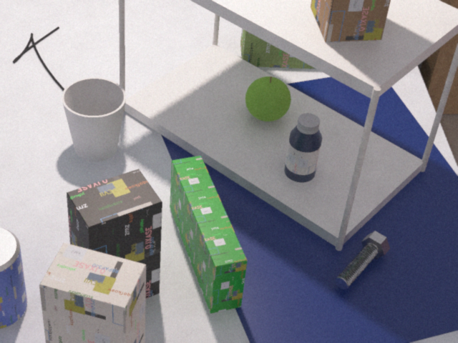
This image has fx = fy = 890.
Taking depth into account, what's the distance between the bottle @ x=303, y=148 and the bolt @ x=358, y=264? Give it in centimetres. ~17.8 cm
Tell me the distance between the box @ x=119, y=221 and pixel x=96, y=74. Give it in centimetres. ~50.1 cm
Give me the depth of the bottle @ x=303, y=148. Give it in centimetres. ~121.7 cm
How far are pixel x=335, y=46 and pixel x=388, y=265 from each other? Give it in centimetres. ~31.1 cm
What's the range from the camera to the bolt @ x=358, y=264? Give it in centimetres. ~114.9 cm
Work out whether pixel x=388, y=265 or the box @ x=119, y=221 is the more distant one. pixel x=388, y=265
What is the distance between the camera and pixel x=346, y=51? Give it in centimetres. ~105.9 cm
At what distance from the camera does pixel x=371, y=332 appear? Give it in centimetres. ~110.0 cm
